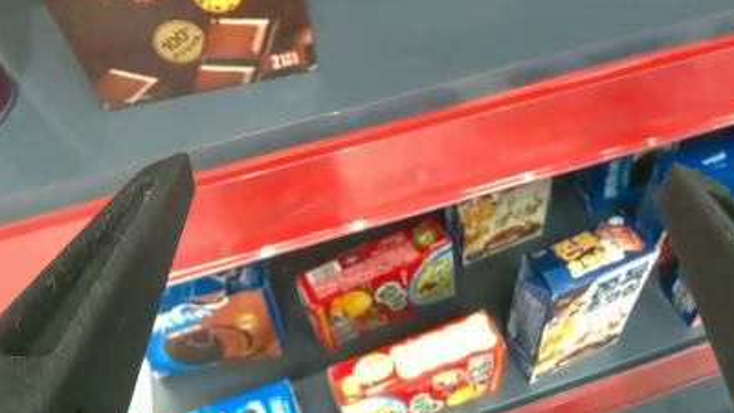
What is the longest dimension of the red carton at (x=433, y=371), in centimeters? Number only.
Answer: 16.3
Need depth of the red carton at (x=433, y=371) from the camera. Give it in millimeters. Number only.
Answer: 547
